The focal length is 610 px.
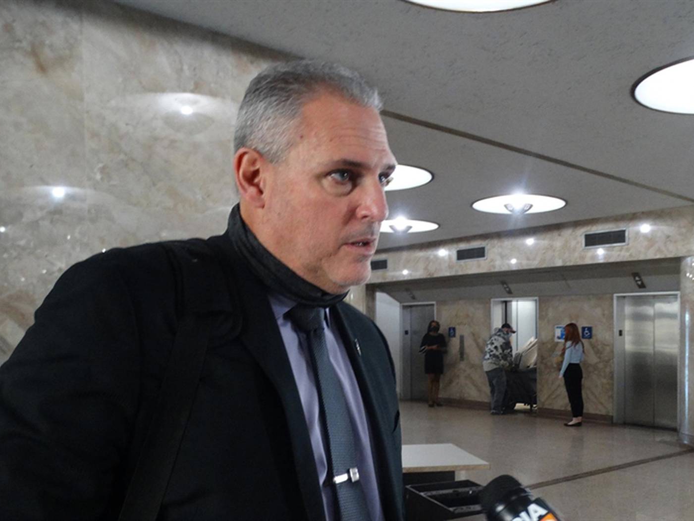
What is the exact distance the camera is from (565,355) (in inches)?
443

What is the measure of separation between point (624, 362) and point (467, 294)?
3.76 meters

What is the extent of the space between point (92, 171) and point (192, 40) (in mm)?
943

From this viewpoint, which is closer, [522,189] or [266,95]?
[266,95]

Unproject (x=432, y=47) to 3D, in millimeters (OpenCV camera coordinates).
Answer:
(524, -1300, 3735)

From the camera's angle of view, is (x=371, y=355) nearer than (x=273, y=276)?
No

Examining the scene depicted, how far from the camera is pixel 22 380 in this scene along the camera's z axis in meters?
0.93

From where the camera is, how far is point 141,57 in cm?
303

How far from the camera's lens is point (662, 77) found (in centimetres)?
434

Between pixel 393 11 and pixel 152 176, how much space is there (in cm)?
153

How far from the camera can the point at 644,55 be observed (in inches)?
150

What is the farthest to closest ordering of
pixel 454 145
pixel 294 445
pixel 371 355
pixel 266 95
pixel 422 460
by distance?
pixel 454 145 → pixel 422 460 → pixel 371 355 → pixel 266 95 → pixel 294 445

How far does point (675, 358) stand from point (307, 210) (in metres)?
11.5

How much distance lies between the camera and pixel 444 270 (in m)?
13.5

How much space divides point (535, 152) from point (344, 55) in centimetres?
303

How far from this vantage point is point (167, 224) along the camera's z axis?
120 inches

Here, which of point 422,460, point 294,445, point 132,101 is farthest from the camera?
point 422,460

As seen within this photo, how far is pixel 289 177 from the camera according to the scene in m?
1.20

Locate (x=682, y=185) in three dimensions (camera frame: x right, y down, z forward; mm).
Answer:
(4305, -966, 7828)

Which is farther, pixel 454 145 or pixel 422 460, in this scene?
pixel 454 145

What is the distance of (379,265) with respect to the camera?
1510 cm

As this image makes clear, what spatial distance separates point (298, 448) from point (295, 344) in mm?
255

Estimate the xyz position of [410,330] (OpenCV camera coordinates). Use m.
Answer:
(1.66, 1.83, 15.84)
